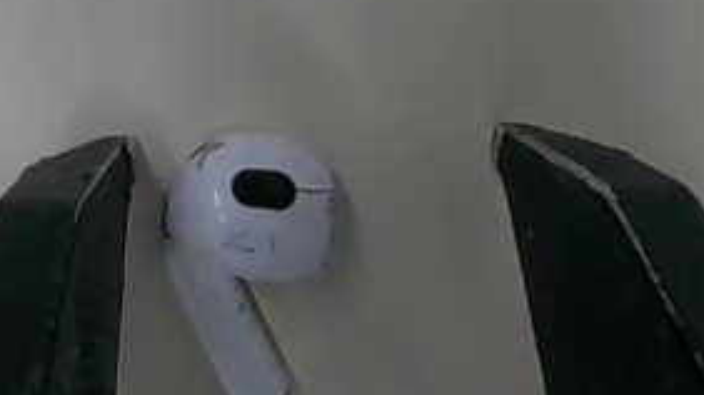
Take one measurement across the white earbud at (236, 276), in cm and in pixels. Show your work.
Real span ~ 1.4 cm
Edge pixels: (171, 276), (310, 276)
Span in the image = 310 - 171 = 139 px
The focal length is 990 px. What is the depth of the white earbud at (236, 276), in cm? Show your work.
Depth = focal length * real span / span in the image = 990 * 1.4 / 139 = 10.0 cm
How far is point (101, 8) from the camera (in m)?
0.104
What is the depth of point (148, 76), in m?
0.104
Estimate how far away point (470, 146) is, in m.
0.105
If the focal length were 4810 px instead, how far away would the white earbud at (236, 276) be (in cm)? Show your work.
Depth = focal length * real span / span in the image = 4810 * 1.4 / 139 = 48.4 cm
